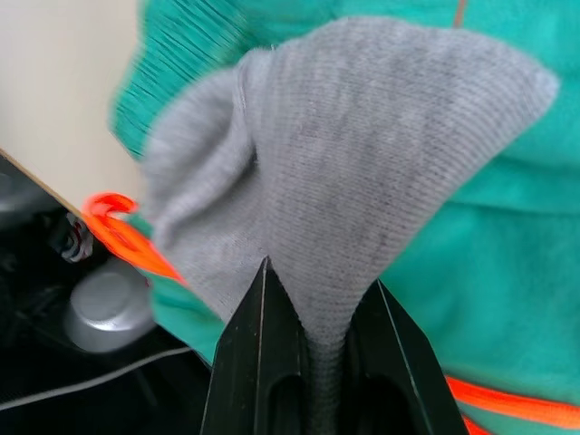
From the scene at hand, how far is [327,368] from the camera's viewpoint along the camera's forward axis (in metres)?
0.064

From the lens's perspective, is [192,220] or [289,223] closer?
[289,223]

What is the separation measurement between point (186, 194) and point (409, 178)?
0.070m

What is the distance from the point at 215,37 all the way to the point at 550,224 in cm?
11.3

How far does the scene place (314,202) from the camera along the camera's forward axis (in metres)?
0.061

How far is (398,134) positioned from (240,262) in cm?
5.9

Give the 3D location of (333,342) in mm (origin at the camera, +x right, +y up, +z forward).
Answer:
(8, -23, 63)

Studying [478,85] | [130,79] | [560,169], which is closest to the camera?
[478,85]

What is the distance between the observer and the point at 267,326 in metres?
0.062

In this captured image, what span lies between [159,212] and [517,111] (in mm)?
99

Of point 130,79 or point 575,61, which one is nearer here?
point 575,61

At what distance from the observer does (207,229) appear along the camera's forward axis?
106mm

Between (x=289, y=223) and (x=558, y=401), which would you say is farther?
(x=558, y=401)

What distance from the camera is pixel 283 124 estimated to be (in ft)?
0.216

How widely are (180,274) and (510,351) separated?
0.100 meters

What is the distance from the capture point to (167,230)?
110mm

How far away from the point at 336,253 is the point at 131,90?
10.6 centimetres

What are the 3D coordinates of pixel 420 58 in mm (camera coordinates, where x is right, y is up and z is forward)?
(21, 26, 57)

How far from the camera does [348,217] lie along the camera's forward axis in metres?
0.060

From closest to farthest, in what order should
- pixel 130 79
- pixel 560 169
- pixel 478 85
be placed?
pixel 478 85, pixel 560 169, pixel 130 79

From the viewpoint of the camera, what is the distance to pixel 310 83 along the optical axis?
0.207ft

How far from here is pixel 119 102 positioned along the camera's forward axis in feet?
0.428

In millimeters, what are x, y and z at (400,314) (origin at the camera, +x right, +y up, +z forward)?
(20, -18, 63)
